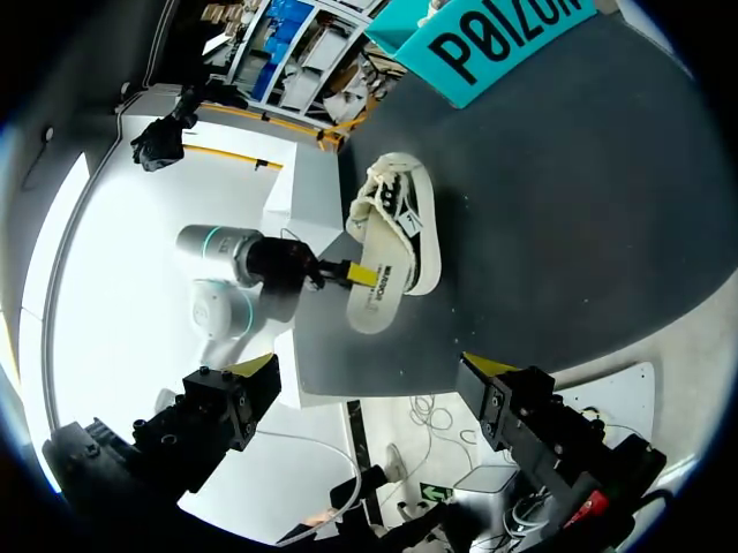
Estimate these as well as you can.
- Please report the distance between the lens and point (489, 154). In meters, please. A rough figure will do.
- 0.29 m
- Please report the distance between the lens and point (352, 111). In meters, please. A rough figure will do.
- 2.09 m
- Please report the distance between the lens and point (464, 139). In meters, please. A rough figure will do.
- 0.32 m
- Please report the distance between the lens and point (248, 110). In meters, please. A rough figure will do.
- 1.71 m
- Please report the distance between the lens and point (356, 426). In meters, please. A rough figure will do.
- 1.62 m
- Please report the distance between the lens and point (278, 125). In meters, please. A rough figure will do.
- 1.91 m
